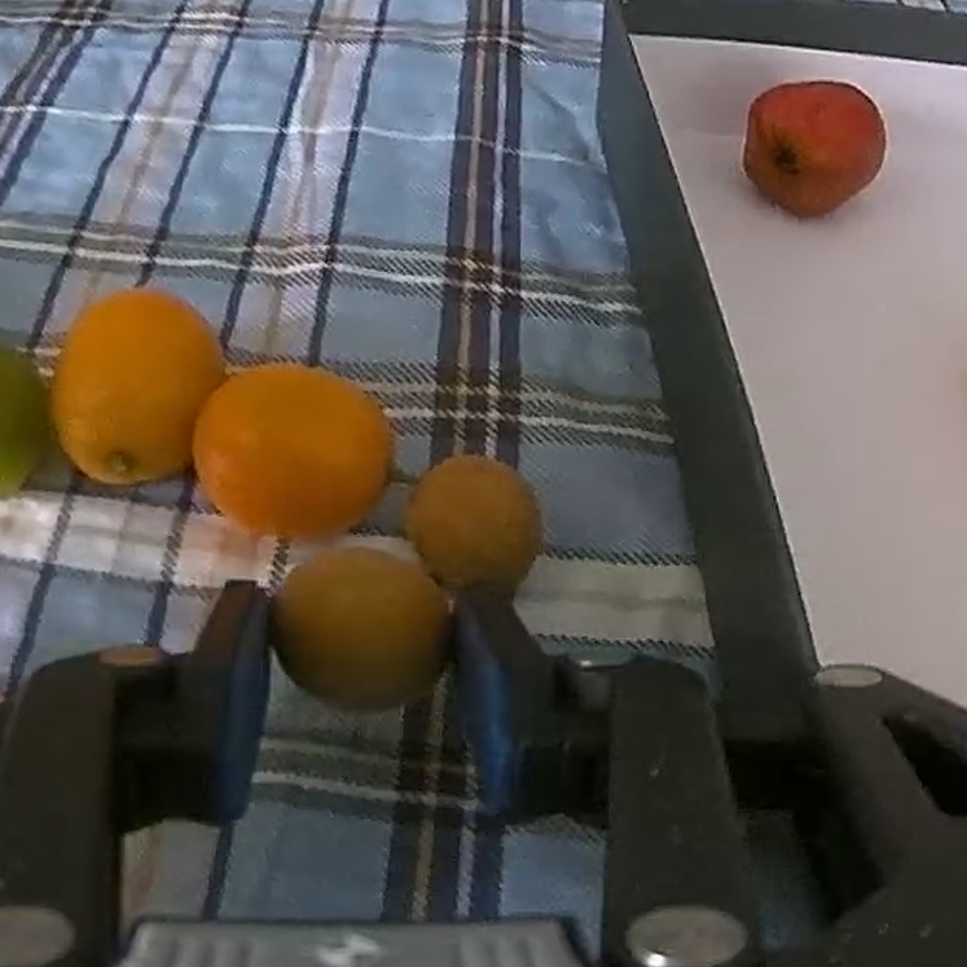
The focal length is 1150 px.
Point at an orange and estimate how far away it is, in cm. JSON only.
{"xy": [297, 454], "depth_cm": 19.4}
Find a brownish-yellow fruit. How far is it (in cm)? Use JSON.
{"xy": [356, 615], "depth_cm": 13.2}
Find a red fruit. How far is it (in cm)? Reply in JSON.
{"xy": [811, 155], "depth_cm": 24.9}
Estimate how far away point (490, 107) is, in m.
0.30
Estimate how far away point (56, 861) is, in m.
0.06
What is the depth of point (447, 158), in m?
0.28
